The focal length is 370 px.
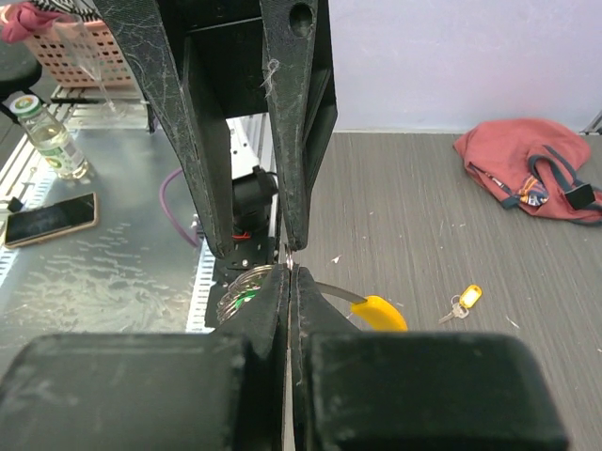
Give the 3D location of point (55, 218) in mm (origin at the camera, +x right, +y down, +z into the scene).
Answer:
(-451, -21, 687)

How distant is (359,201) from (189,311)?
0.364 meters

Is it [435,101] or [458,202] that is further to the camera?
[435,101]

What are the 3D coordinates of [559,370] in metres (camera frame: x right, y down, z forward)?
(0.381, 0.204, 0.528)

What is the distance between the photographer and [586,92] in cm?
76.9

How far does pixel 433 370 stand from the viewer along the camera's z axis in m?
0.032

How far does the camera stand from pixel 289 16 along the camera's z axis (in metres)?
0.117

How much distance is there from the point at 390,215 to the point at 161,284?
424 millimetres

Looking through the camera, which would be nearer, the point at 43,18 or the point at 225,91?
the point at 225,91

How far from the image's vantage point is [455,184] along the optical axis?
28.42 inches

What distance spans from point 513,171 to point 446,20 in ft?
0.994

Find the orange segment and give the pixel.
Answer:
(381, 312)

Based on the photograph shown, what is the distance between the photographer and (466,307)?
1.901 ft

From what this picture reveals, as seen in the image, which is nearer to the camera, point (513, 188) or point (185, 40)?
point (185, 40)

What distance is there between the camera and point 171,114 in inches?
5.05

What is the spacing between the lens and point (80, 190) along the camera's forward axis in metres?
0.737

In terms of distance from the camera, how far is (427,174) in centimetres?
73.8

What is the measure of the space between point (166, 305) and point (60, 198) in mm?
342
